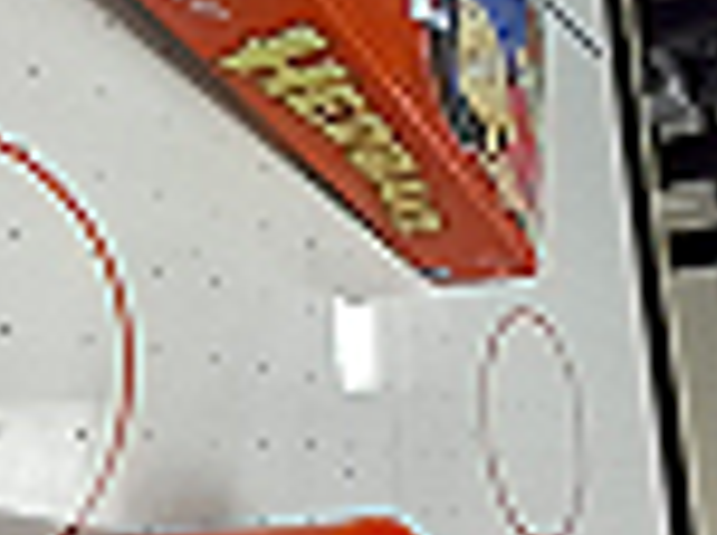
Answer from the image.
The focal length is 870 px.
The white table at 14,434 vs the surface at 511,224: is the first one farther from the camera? no
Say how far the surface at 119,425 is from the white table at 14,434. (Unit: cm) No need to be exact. It's about 3 centimetres.
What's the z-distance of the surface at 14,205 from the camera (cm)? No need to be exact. 23 centimetres.
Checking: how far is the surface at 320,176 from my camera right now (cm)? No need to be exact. 34 centimetres, roughly.
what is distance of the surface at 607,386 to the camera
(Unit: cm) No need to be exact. It's about 56 centimetres away.
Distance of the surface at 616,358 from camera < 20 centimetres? no
